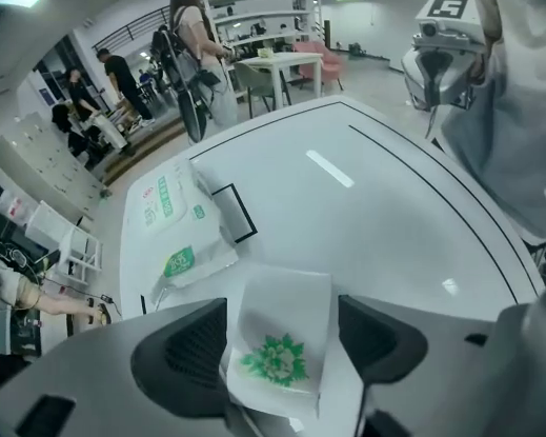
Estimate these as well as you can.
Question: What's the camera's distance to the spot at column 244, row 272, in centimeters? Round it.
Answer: about 15 centimeters

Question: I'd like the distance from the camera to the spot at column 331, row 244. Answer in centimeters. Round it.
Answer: about 15 centimeters

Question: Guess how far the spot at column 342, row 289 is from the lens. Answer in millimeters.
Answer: about 132 millimeters

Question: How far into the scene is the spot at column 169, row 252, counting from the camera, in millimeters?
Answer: about 118 millimeters

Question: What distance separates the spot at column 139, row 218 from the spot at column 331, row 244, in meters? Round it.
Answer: about 0.20 meters

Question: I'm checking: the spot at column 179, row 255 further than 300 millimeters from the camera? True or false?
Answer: false

